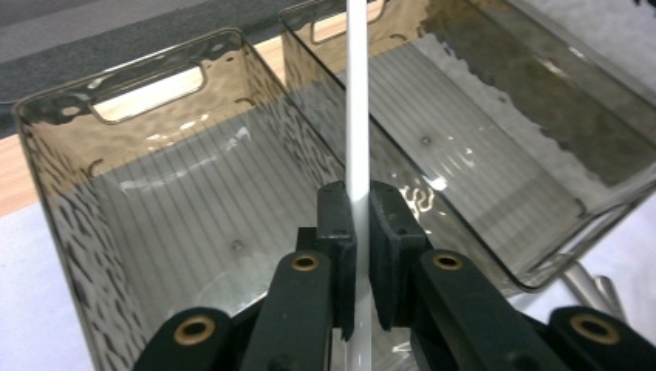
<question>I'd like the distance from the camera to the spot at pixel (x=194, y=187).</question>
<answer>approximately 26.7 cm</answer>
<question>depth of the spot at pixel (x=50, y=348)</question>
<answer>approximately 21.1 cm</answer>
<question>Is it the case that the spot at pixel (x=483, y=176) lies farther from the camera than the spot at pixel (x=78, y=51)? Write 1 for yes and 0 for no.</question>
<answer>0</answer>
